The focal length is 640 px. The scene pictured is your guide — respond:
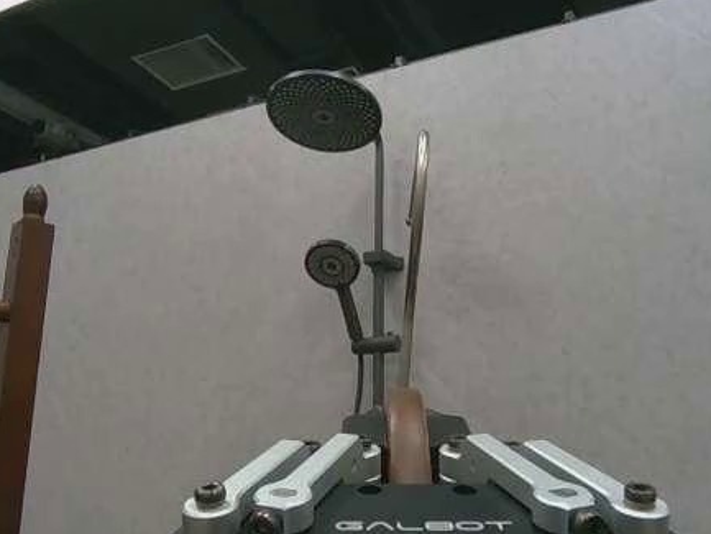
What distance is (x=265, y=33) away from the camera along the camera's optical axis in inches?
163.50

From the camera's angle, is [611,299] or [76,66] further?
[76,66]

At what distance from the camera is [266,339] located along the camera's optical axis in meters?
1.619

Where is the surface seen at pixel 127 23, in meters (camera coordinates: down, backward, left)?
(-1.525, -4.083, 1.429)

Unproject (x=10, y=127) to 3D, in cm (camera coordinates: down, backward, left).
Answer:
(-107.7, -502.1, 265.7)

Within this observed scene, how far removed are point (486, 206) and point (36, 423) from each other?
1.399 meters

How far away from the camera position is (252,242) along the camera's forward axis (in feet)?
5.632

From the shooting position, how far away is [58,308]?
6.352 feet

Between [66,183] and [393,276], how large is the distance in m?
1.241

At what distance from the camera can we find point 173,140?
193.1 cm

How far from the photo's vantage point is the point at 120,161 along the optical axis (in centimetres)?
202.7

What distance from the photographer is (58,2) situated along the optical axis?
12.847ft

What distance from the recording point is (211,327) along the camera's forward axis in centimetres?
170.8

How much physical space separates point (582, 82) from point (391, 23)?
3108mm

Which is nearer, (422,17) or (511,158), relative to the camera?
(511,158)

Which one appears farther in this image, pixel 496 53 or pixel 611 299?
pixel 496 53

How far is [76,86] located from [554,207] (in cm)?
460.9
